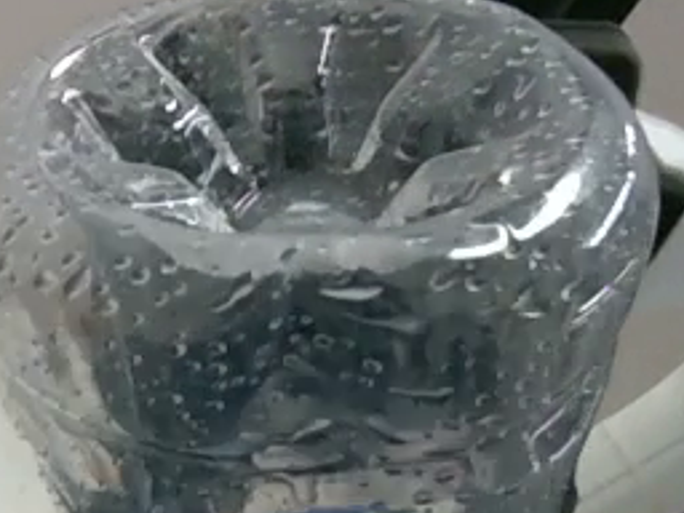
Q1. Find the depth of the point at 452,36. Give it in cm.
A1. 11.5 cm.

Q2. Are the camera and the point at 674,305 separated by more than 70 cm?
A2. No.

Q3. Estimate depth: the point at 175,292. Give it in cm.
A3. 8.1 cm.

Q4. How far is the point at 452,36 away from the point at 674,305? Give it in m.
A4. 0.285 m.

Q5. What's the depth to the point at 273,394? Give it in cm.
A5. 8.5 cm.

